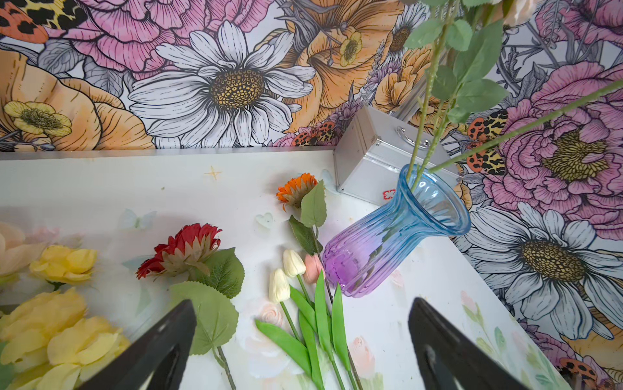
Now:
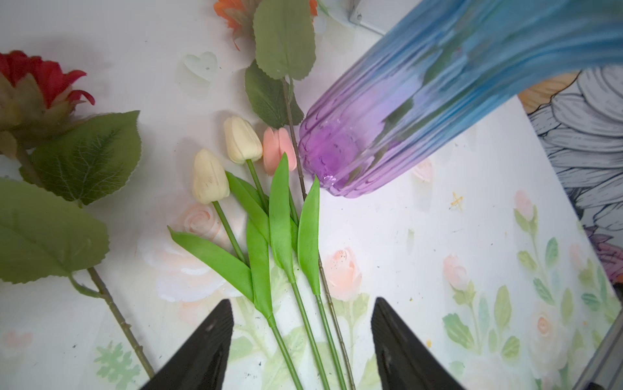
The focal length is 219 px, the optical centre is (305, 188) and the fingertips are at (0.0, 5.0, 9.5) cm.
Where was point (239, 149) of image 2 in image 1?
[296, 268]
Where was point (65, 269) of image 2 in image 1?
[209, 346]
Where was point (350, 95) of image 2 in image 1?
[353, 241]
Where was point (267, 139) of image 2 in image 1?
[308, 261]
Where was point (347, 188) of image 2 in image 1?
[354, 292]
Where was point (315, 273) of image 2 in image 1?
[346, 353]
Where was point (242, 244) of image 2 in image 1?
[298, 332]
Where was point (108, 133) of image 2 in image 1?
[224, 261]
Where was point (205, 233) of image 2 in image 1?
[275, 324]
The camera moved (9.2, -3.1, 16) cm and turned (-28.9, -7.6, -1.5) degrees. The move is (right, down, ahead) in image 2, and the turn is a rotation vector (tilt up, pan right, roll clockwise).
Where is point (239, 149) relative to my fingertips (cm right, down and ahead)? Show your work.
In image 1: (296, 268)
Lens distortion: small
Corrected for the turn = (296, 268) rotated by (28.9, 7.6, 1.5) degrees = (325, 154)
Parallax in x = 325 - 239 = 86 px
Pixels from centre = 325 - 305 = 20 px
Depth = (focal length * move right - pixels from centre * move ahead) / parallax = (219 * 9.2 - 20 * 16) / 86 = (2014.8 - 320) / 86 = 1694.8 / 86 = 19.7 cm
Right of the camera ~ -5.9 cm
Down from the camera ~ -3.3 cm
Offset = (right, down, depth) - fingertips = (-5.9, -3.3, 19.7) - (0.0, 5.0, 9.5) = (-5.9, -8.3, 10.2) cm
Is that point where the fingertips would close? no
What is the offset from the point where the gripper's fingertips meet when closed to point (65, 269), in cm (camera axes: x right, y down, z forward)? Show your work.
In image 1: (209, 346)
Lens distortion: small
Corrected for the turn = (209, 346) rotated by (28.9, 7.6, 1.5) degrees = (254, 210)
Parallax in x = 254 - 65 = 189 px
Pixels from centre = 254 - 305 = -51 px
Depth = (focal length * move right - pixels from centre * move ahead) / parallax = (219 * 9.2 - (-51) * 16) / 189 = (2014.8 - (-816)) / 189 = 2830.8 / 189 = 15.0 cm
Right of the camera ~ -16.5 cm
Down from the camera ~ 5.2 cm
Offset = (right, down, depth) - fingertips = (-16.5, 5.2, 15.0) - (0.0, 5.0, 9.5) = (-16.5, 0.2, 5.5) cm
Is that point where the fingertips would close? no
